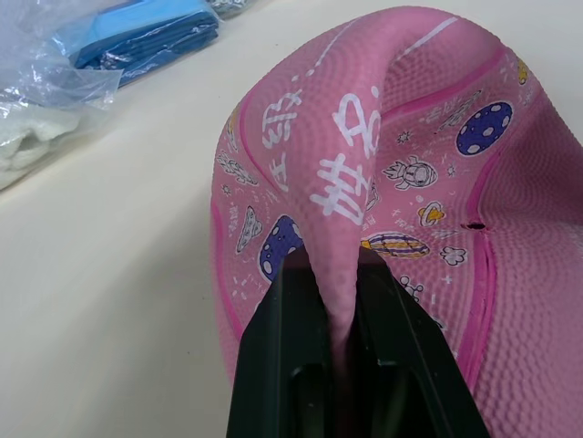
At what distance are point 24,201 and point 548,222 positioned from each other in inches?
15.42

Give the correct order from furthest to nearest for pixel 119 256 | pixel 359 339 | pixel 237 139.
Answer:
1. pixel 119 256
2. pixel 237 139
3. pixel 359 339

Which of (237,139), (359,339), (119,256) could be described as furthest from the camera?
(119,256)

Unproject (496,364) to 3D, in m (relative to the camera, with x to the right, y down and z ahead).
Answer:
(0.046, 0.033, 0.081)

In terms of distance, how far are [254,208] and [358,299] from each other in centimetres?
6.5

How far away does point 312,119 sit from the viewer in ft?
0.23

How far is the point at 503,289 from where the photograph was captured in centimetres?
9.5

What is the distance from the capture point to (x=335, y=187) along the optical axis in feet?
0.21

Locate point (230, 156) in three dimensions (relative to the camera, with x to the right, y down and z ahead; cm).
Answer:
(-2.1, -2.2, 12.3)

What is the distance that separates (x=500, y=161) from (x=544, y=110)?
2.5 cm

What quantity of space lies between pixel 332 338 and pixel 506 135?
11.9 cm

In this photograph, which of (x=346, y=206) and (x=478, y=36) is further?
(x=478, y=36)

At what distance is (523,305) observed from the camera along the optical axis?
91 mm

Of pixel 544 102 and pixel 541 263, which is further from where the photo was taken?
pixel 544 102

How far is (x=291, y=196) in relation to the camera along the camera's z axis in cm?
7.2

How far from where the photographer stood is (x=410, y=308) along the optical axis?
0.207 feet

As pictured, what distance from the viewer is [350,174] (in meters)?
0.07

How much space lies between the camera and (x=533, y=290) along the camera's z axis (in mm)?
96

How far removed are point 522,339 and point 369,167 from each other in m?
0.06

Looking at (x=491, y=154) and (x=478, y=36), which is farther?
(x=491, y=154)

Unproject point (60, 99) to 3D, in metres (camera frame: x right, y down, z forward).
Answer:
(-0.220, -0.113, 0.335)

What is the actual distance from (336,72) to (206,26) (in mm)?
429

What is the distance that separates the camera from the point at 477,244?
116 millimetres
